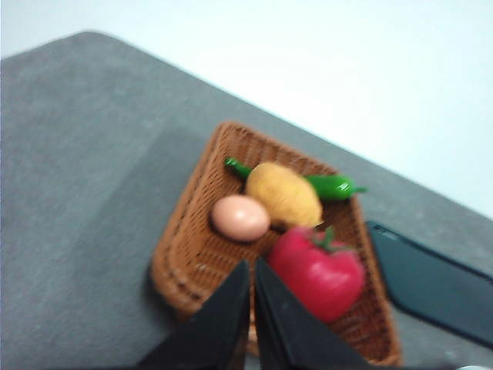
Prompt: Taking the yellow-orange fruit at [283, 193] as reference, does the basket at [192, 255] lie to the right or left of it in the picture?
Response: left

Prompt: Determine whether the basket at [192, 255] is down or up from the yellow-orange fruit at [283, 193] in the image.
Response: down

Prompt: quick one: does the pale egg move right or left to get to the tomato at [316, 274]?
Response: right

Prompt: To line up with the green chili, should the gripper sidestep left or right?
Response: right

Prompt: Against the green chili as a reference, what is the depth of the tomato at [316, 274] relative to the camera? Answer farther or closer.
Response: closer

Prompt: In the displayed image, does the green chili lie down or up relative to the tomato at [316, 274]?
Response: up

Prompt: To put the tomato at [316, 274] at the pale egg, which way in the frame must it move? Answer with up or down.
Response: up

